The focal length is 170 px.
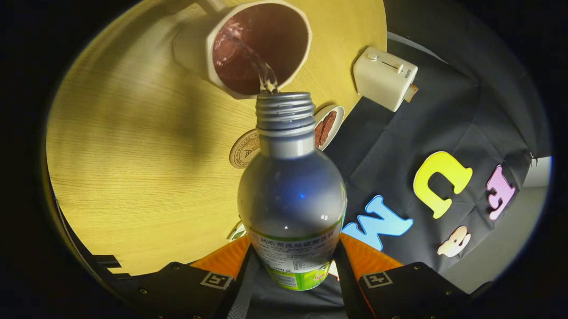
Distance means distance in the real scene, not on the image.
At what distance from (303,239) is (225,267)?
0.057 m

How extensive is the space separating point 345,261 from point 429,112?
2.732ft

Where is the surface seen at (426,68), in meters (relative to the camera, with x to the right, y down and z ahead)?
(0.698, -0.548, 0.522)

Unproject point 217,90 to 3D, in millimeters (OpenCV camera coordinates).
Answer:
(-100, -116, 224)

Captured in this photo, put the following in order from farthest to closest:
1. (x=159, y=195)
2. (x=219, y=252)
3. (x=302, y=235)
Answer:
(x=159, y=195)
(x=219, y=252)
(x=302, y=235)

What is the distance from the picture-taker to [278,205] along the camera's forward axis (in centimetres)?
7.7

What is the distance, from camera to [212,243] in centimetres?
55.4

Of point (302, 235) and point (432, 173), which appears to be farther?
point (432, 173)

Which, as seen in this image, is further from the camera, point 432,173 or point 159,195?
point 432,173

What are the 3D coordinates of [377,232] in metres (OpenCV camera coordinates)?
(0.433, 0.393, 0.665)

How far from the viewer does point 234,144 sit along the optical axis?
0.332 meters

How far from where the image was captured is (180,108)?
0.659ft

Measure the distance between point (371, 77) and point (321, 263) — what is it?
0.458 m

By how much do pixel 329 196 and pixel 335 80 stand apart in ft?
1.433

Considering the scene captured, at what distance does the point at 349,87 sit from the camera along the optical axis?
0.483 m

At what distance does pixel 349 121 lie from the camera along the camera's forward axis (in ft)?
2.311

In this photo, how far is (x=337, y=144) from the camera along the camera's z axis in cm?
73.1

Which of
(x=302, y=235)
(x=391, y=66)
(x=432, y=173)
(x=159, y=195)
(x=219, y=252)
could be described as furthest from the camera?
(x=432, y=173)

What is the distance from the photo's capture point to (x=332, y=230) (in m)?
0.086

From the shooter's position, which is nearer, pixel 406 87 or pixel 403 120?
pixel 406 87

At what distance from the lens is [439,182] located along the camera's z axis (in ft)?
1.789

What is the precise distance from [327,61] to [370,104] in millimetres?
435

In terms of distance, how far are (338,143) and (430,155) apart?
0.440 meters
